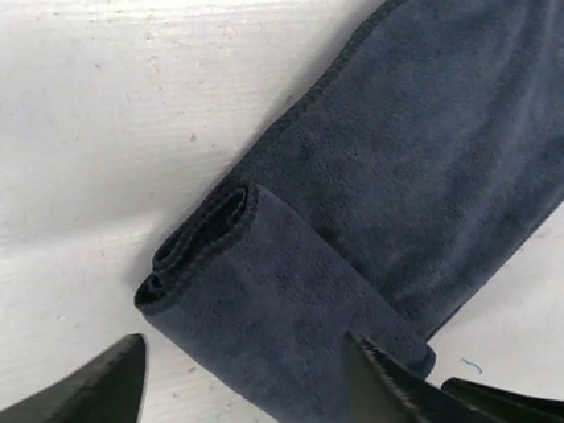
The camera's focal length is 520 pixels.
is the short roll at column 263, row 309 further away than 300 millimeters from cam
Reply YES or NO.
NO
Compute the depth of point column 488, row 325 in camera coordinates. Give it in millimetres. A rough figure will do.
312 millimeters
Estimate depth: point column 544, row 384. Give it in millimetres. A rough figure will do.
354 millimeters
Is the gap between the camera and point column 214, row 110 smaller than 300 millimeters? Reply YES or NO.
YES
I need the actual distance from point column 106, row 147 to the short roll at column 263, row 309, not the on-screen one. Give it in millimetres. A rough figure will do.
91 millimeters
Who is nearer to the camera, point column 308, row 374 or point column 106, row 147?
Point column 106, row 147
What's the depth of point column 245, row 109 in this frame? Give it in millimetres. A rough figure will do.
217 millimeters
